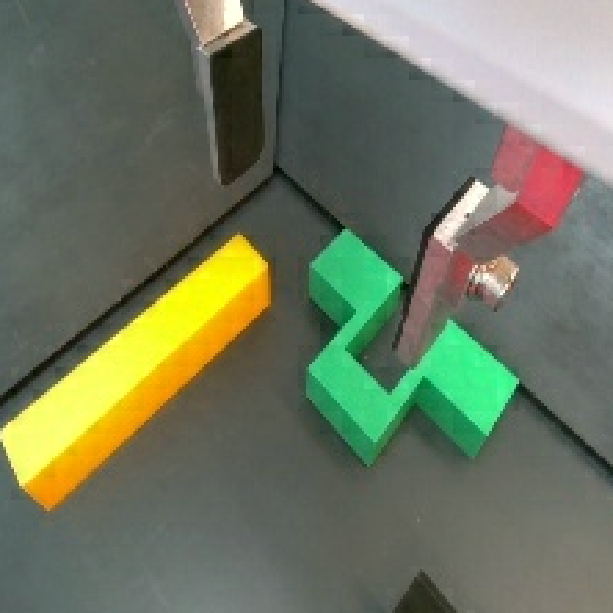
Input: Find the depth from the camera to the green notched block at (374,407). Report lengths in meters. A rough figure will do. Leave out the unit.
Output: 0.29
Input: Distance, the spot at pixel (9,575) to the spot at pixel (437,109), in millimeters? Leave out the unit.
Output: 360
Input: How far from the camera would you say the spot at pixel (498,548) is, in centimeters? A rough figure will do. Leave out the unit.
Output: 28
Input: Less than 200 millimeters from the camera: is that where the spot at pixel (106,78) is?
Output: No.
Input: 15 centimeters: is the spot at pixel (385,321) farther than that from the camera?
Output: Yes.
